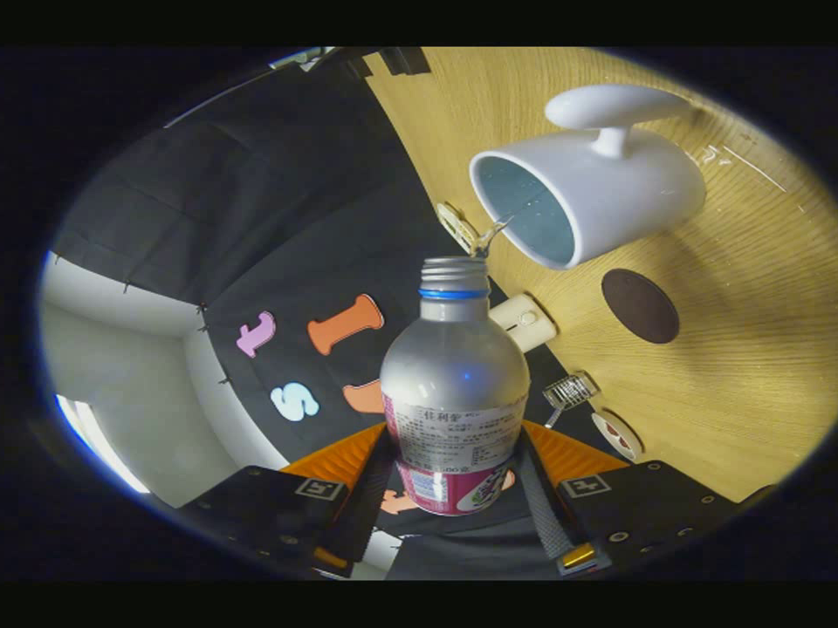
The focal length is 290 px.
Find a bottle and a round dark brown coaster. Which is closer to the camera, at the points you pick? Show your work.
Bottle: at (455, 376), depth ≈ 9.6 cm
Round dark brown coaster: at (636, 299), depth ≈ 19.6 cm
Comparison: 9.6 < 19.6
Closer: bottle
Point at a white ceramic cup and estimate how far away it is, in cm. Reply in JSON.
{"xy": [601, 181], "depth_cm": 6.1}
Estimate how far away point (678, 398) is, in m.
0.205
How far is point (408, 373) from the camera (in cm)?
10.1
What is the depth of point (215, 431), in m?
1.381
